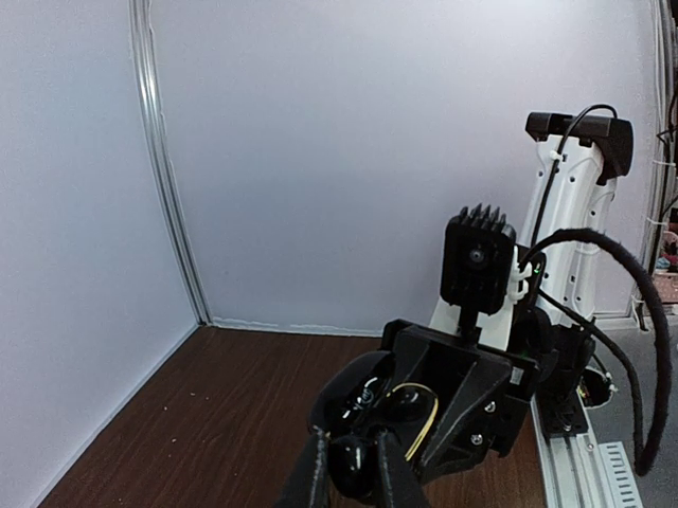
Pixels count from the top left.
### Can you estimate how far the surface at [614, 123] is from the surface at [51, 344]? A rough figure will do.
82 cm

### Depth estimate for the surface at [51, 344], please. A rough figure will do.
44 cm

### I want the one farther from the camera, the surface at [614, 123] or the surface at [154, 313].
The surface at [154, 313]

